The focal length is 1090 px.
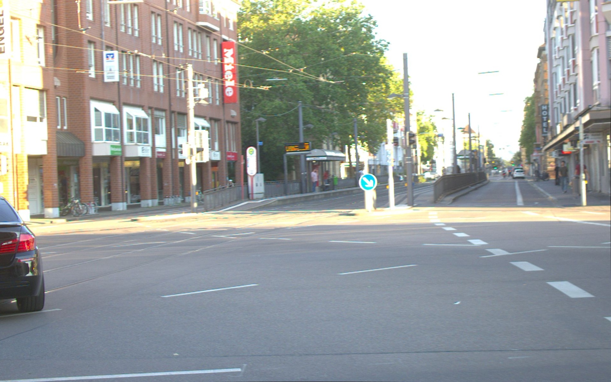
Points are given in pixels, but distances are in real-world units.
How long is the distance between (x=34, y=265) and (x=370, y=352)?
407cm

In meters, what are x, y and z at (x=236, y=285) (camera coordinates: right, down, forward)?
(-0.95, 1.39, 15.50)

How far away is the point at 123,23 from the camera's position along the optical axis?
216 feet

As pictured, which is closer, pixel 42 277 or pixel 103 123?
pixel 42 277

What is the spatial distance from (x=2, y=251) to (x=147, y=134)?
57.0m

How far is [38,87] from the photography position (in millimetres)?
53923

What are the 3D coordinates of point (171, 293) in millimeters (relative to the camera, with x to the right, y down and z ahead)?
(-1788, 1435, 14806)

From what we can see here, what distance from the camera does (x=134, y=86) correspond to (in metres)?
67.8

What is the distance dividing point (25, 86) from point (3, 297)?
43.0 metres

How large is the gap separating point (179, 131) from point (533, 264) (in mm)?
60790

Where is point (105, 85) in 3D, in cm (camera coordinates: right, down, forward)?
(-1136, -581, 6259)

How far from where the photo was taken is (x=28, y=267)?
37.4 ft

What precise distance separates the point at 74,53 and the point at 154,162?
39.5ft

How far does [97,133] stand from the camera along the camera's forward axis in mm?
61261

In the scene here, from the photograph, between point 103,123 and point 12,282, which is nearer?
point 12,282

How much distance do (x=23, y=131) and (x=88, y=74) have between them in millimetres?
9864

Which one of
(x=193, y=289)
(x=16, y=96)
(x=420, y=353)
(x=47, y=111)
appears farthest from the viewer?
(x=47, y=111)

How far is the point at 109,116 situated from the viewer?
6253cm

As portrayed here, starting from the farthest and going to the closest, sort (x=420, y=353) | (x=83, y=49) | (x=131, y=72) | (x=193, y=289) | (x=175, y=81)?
(x=175, y=81) → (x=131, y=72) → (x=83, y=49) → (x=193, y=289) → (x=420, y=353)

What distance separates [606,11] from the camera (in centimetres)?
4801

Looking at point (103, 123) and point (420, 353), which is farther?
point (103, 123)

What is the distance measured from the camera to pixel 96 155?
201 feet

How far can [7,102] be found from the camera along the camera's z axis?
49574mm
